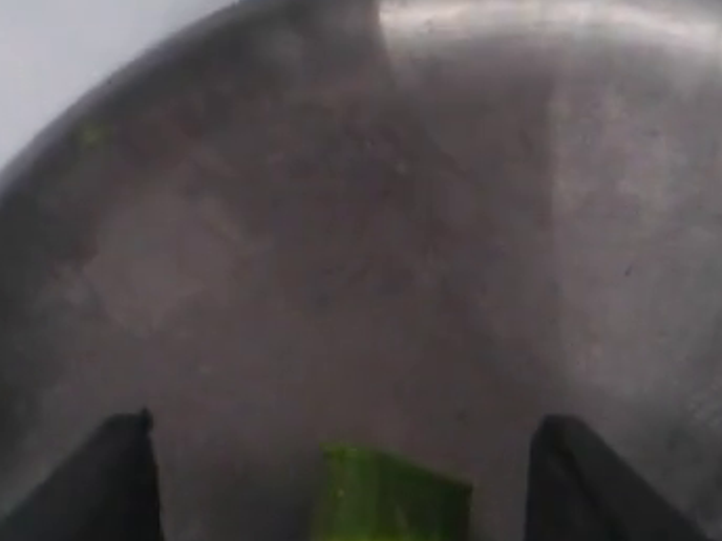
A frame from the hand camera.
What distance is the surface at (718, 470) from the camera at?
17.0 centimeters
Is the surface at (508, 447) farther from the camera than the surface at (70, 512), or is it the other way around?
the surface at (508, 447)
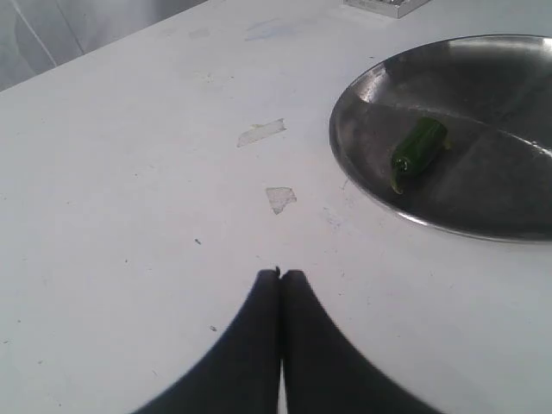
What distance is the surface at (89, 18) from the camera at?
71.9 centimeters
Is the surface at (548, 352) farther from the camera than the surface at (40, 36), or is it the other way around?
the surface at (40, 36)
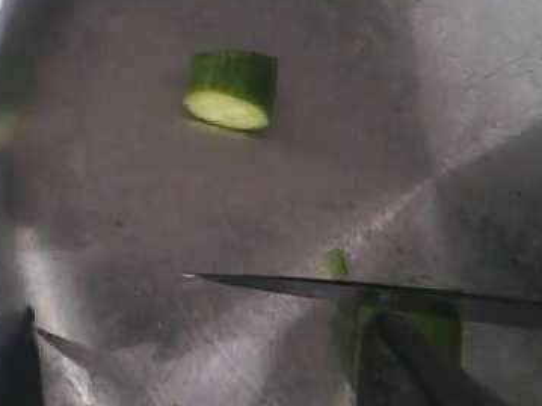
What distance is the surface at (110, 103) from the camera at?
19.3 centimeters
